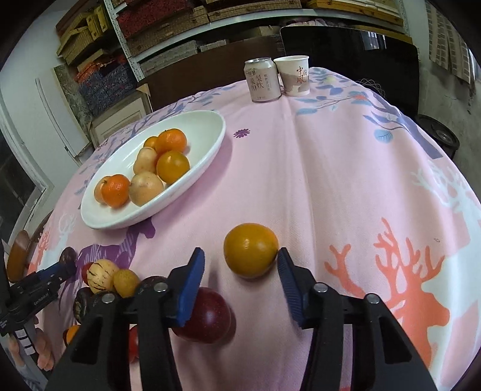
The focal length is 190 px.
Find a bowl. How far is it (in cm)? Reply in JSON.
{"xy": [203, 127], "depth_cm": 27.2}
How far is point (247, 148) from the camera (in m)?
0.233
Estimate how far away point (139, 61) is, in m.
0.799
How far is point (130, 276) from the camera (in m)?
0.128
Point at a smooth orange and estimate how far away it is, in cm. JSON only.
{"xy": [116, 188], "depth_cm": 19.5}
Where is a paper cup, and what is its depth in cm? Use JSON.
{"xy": [293, 68], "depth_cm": 27.1}
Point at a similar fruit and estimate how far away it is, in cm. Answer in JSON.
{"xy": [251, 246], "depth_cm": 11.2}
